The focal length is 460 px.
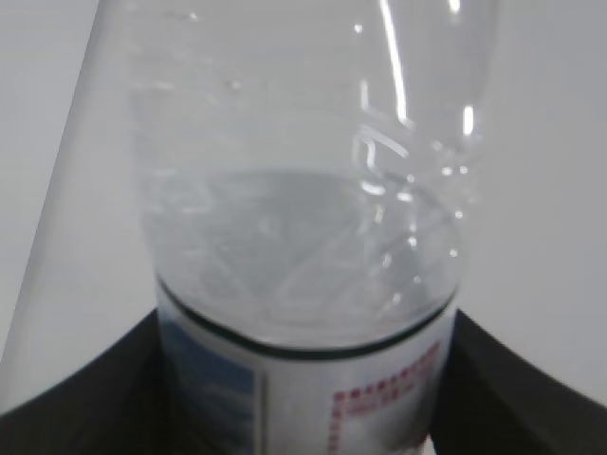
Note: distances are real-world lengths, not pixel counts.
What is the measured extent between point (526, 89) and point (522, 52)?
0.089 feet

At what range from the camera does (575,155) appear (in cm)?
29.5

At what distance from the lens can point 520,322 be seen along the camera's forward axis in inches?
11.74

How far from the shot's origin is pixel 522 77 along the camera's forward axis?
1.049ft

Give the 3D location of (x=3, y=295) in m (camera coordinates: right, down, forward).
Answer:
(-0.252, 0.070, 0.392)

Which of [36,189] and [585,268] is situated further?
[36,189]

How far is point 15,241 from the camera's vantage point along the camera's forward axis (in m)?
0.392

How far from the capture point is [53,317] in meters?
0.371

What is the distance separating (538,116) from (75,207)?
0.357 meters

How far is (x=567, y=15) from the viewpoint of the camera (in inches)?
12.37

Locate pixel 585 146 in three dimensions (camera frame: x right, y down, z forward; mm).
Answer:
(175, -41, 294)

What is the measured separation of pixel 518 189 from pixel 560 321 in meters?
0.086

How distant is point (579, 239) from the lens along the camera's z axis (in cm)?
28.7

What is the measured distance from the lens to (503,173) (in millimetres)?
318

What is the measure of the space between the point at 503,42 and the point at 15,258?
41.9 cm
